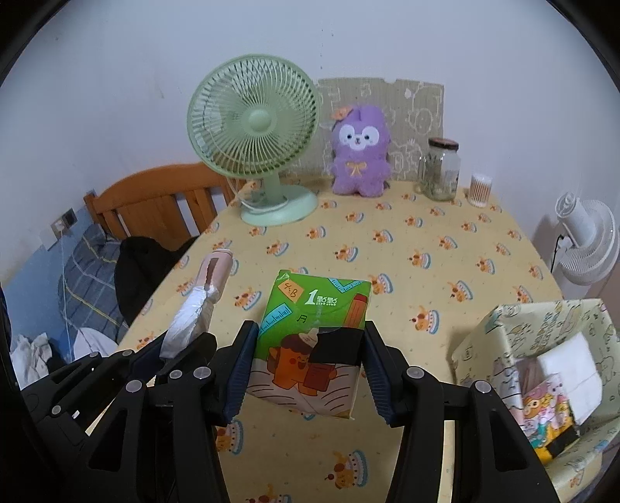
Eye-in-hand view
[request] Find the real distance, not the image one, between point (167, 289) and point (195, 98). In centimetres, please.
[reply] 31.2
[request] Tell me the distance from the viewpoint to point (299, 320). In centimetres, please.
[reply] 11.4
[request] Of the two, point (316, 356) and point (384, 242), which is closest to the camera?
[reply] point (316, 356)
